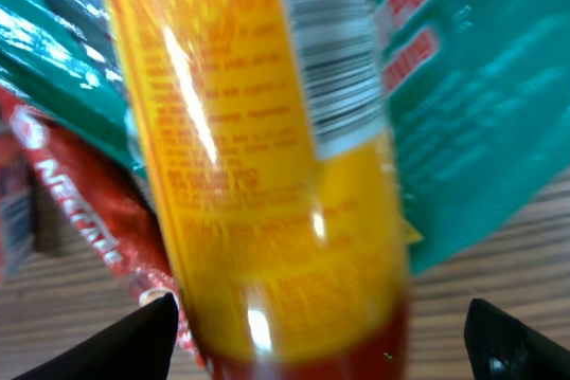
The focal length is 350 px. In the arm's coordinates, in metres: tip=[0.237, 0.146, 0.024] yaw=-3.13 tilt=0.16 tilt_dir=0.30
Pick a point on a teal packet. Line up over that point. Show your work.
Teal packet: pixel (518, 76)
Where the gripper would land: (337, 234)
Offset right in the image ≈ 0.046 m
Offset up in the image ≈ 0.060 m
Image right, in the arm's axes = (cos(yaw), sin(yaw)) = (cos(-3.13), sin(-3.13)) = (-1.000, -0.012)
Image up, in the arm's axes = (-sin(yaw), cos(yaw)) = (0.012, -1.000)
Move = offset right × image right + offset up × image up = 0.046 × (-1.000, -0.012) + 0.060 × (0.012, -1.000) = (-0.045, -0.061) m
Goal = tip + move = (0.237, 0.146) + (-0.045, -0.061) = (0.192, 0.085) m
Distance to move = √((-0.045)² + (-0.061)²) = 0.076 m
Lined up before the move (within 0.02 m)? 0.076 ≥ 0.02, so no
